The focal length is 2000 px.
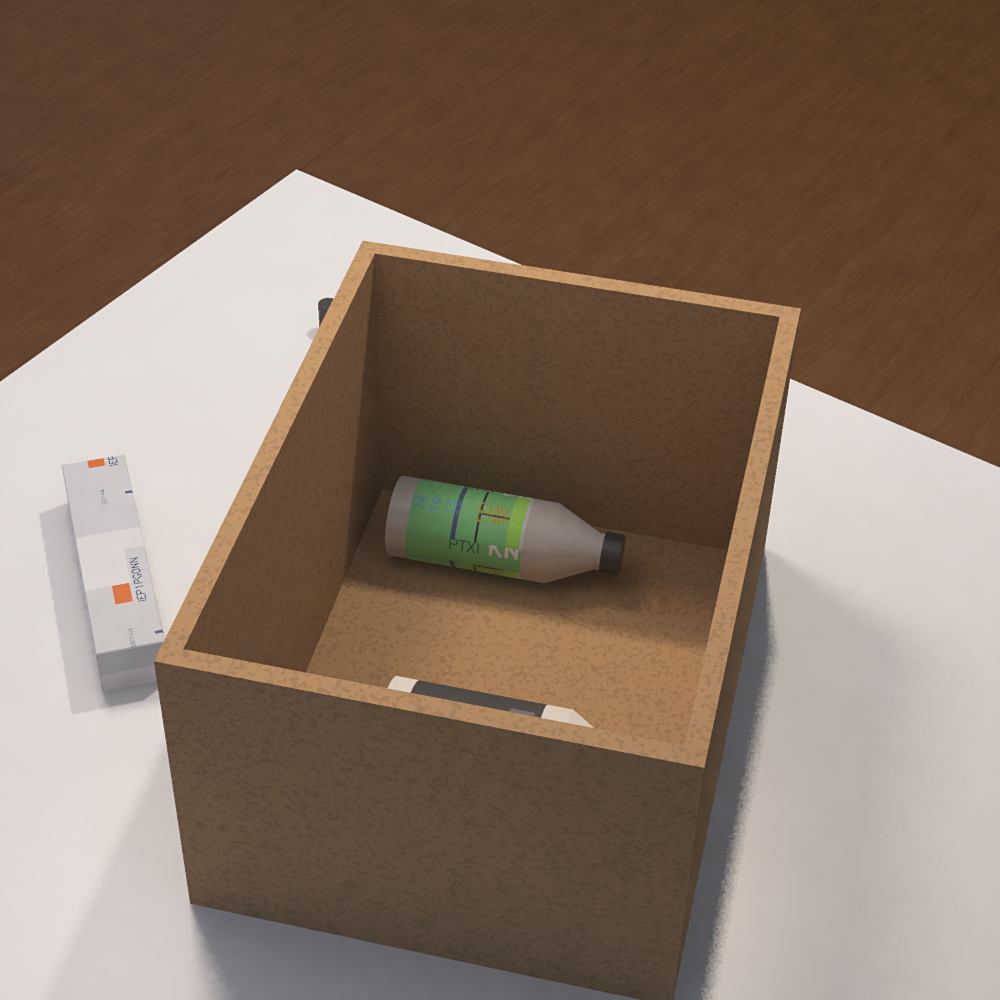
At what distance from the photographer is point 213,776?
3.719 ft

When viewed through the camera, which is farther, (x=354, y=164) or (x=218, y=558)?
(x=354, y=164)

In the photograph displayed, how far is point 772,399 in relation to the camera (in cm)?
124.6

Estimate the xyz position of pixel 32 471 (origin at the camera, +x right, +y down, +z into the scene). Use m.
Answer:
(-0.354, -0.022, 1.512)

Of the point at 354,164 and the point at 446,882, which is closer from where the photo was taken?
the point at 446,882

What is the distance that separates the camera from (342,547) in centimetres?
140.6

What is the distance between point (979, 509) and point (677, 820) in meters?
0.536

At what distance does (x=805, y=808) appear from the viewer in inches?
50.73

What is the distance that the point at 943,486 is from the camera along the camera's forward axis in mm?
1517

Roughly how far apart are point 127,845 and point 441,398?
0.386 meters

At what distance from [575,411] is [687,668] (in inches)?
7.71

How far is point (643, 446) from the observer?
1411 mm

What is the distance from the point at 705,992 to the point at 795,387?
57.5cm

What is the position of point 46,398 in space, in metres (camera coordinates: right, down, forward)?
(-0.357, -0.080, 1.575)

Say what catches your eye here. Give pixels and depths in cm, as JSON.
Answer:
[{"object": "bottle", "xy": [495, 533], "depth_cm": 139.6}]

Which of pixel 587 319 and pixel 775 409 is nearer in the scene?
pixel 775 409

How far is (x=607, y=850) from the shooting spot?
109.4cm

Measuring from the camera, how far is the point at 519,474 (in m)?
1.457
